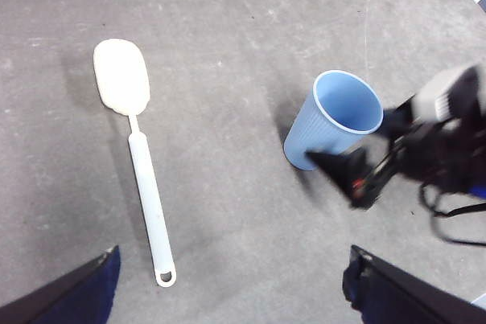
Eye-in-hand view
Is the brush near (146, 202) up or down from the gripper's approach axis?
down
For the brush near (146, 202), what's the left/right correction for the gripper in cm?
left: 8.9
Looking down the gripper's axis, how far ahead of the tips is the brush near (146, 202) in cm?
22.5
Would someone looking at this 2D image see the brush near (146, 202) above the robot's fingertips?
yes
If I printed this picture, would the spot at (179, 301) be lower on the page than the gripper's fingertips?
yes
